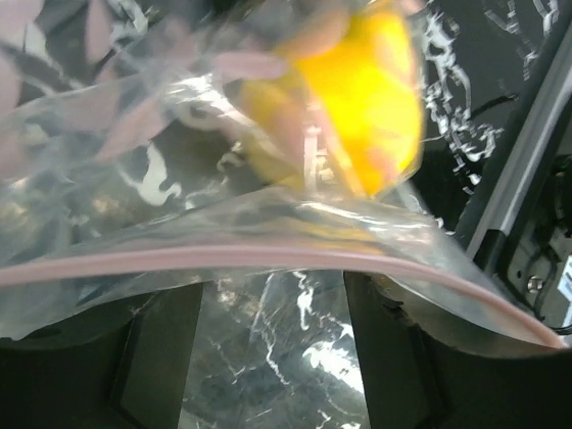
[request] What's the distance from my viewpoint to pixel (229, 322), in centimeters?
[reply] I'd say 19.5 centimeters.
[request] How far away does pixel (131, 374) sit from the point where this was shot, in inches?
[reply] Approximately 2.9 inches.
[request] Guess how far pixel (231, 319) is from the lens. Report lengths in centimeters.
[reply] 19.5 centimeters or so.
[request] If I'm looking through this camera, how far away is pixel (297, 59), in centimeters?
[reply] I'd say 16.0 centimeters.
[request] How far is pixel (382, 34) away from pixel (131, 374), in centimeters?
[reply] Just about 15.0 centimeters.
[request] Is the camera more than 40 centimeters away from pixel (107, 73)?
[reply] No.
